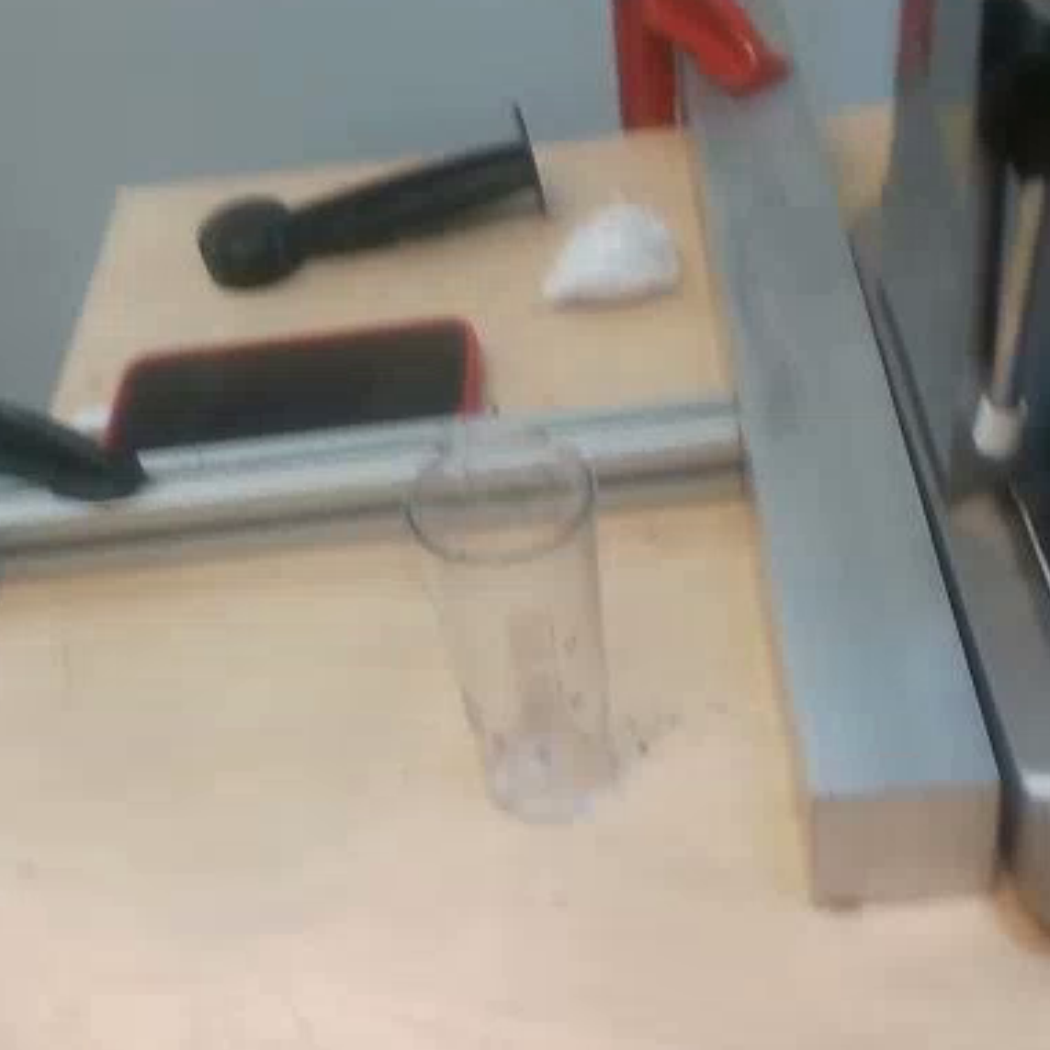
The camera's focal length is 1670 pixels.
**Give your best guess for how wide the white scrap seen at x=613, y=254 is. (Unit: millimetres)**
Approx. 52 mm

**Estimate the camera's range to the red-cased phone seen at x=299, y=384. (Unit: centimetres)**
Approx. 65.6 cm

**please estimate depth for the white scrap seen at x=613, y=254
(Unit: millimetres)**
Approx. 681 mm

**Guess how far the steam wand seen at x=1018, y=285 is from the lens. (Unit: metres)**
Approx. 0.453 m

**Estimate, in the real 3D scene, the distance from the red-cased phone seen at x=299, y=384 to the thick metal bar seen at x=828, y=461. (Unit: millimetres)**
Approx. 227 mm

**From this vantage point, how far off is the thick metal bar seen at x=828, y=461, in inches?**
Approx. 21.1 in

